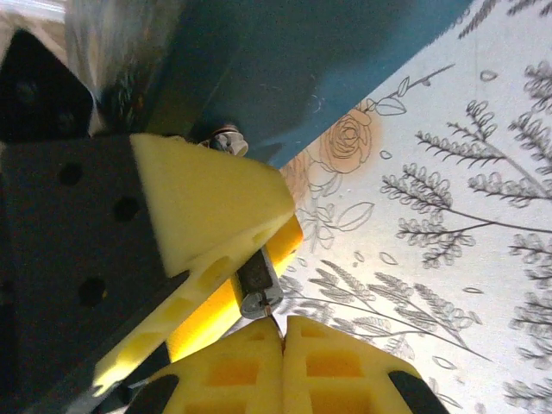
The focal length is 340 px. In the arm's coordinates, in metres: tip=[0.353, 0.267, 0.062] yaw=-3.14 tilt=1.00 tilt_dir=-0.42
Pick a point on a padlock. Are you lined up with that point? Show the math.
Padlock: at (257, 281)
Where the gripper would land, going straight down: (282, 335)
Offset right in the picture: about 0.000 m
Offset up in the picture: about 0.017 m
Picture right, in the arm's axes = (cos(yaw), sin(yaw)) = (cos(-3.14), sin(-3.14)) = (-1.000, -0.002)
Picture up, in the arm's axes = (-sin(yaw), cos(yaw)) = (0.002, -1.000)
Move = offset right * picture right + offset up * picture up = 0.000 * (-1.000, -0.002) + 0.017 * (0.002, -1.000) = (0.000, -0.017) m
New position = tip + move = (0.353, 0.267) + (0.000, -0.017) = (0.353, 0.250) m
Distance to move = sqrt(0.000^2 + (-0.017)^2) = 0.017 m
Lined up (within 0.02 m)? 0.017 < 0.02, so yes
